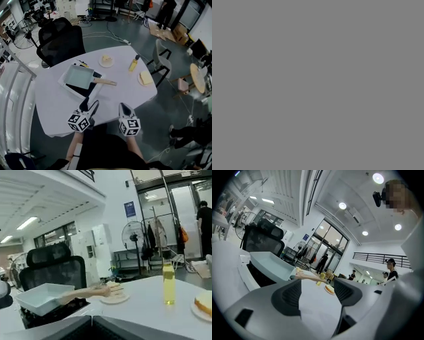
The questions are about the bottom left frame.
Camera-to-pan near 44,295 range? 0.45 m.
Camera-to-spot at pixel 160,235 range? 2.98 m.
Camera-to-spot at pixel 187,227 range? 3.05 m.
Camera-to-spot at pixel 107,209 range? 3.66 m.
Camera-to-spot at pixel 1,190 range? 1.65 m.
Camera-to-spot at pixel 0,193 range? 1.71 m.
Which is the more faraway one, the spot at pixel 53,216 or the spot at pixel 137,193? The spot at pixel 53,216.
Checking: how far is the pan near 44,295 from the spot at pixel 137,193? 3.74 m.
